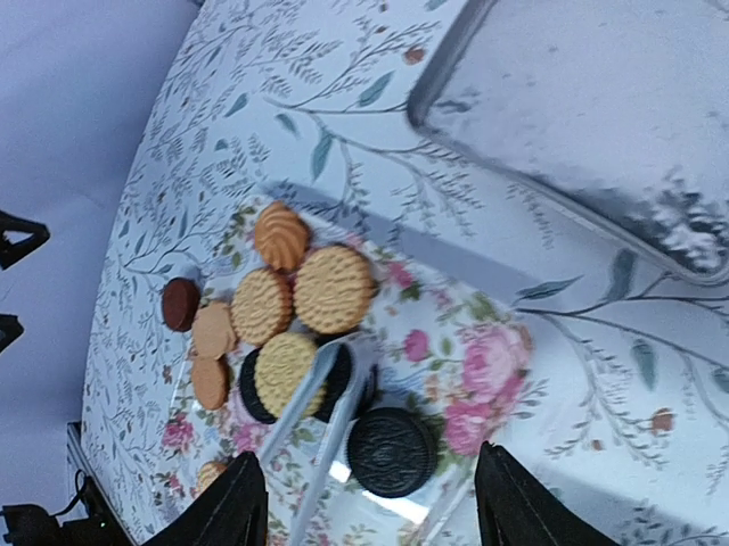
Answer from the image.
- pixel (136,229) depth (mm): 388
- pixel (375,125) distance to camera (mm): 224
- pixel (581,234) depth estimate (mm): 153
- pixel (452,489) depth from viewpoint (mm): 157
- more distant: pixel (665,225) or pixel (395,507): pixel (395,507)
